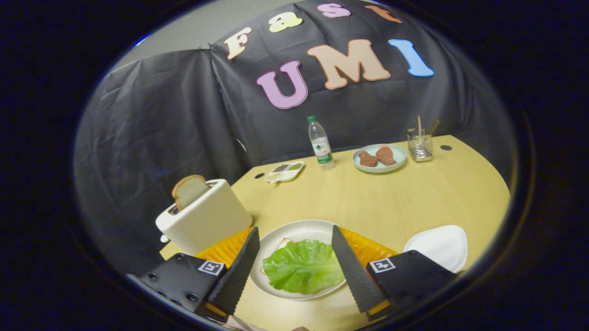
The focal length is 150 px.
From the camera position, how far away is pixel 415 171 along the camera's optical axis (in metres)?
0.368

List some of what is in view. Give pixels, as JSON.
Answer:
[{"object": "leafy greens", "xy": [303, 267]}]

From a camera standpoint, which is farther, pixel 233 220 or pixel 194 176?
pixel 233 220

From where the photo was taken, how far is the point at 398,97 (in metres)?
0.558

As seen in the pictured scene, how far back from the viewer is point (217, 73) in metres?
0.774

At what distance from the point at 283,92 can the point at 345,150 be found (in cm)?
54.4

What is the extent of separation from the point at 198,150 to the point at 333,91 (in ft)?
2.892

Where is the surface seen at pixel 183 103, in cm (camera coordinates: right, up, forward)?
(-73.8, 49.8, 65.3)

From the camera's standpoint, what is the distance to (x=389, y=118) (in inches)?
25.40

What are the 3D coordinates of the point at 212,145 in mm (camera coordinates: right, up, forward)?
(-567, 200, 871)

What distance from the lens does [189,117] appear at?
711 mm

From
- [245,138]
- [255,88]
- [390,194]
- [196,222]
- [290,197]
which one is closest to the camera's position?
[196,222]

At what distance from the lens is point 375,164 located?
482mm

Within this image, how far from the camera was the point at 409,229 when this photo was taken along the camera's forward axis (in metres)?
0.222

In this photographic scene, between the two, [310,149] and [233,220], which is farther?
[310,149]

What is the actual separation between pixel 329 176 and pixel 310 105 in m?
0.511

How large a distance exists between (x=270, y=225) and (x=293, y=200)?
0.127 metres

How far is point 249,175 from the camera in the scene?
88.1 cm
